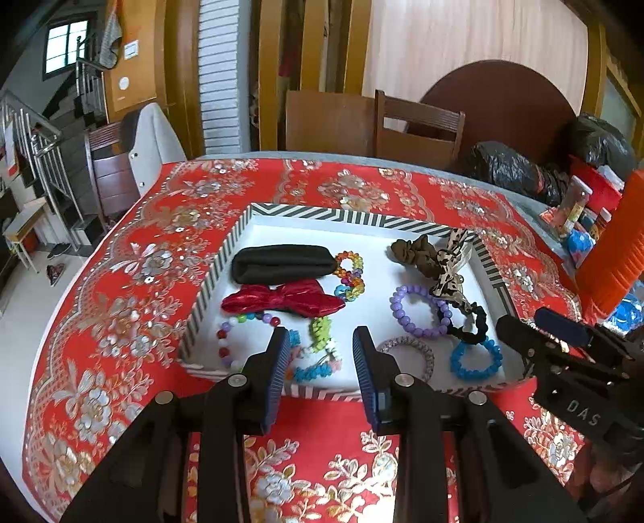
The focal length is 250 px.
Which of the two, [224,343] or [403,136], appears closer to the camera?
[224,343]

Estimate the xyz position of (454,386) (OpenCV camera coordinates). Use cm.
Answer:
(12.4, 11.0, 19.2)

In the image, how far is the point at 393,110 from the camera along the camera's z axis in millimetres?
761

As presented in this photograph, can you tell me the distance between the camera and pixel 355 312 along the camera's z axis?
0.816 ft

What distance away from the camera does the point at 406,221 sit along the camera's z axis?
31.8 centimetres

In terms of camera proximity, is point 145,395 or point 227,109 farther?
point 227,109

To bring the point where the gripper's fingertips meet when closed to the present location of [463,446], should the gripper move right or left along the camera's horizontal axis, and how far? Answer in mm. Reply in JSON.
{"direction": "right", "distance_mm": 44}

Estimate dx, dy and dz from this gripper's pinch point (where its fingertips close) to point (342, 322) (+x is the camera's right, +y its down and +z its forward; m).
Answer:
(0.020, 0.016, 0.108)

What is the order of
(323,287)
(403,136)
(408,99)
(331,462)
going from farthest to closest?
1. (408,99)
2. (403,136)
3. (323,287)
4. (331,462)

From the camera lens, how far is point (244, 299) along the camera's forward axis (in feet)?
0.702

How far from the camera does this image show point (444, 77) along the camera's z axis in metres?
0.758

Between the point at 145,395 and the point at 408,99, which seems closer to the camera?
the point at 145,395

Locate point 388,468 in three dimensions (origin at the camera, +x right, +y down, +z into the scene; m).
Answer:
(0.052, 0.156, 0.144)

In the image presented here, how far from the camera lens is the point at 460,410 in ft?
0.210

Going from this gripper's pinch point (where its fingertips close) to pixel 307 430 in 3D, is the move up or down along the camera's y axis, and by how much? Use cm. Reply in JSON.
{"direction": "down", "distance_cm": 9.2}

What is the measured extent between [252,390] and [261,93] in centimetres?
110.1

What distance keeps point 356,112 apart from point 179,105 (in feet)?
2.533

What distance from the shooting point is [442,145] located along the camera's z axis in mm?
829

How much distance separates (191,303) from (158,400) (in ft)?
0.662

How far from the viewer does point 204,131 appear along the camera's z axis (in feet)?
3.036

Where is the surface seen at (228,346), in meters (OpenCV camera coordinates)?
(-0.087, 0.069, 0.208)

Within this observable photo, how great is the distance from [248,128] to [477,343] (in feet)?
4.060

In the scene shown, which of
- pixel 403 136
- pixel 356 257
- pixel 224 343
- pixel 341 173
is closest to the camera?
pixel 224 343

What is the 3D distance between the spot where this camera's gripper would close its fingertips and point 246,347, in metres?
0.112

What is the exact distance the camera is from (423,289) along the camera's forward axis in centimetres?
26.9

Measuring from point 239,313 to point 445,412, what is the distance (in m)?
0.204

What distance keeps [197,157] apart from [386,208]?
1020 millimetres
